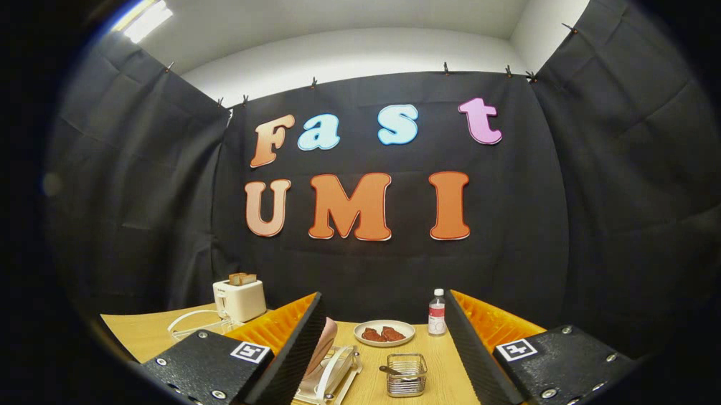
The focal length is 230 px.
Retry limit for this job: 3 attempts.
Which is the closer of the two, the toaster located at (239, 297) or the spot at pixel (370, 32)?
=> the toaster located at (239, 297)
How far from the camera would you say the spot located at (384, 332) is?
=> 63.2cm
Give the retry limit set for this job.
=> 3 attempts
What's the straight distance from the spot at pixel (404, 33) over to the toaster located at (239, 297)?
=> 227.0cm
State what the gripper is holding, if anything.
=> The gripper isn't holding anything.
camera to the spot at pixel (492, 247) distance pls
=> 77.4cm
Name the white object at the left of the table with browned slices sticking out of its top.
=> A toaster with bread
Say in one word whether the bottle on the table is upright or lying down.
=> Upright
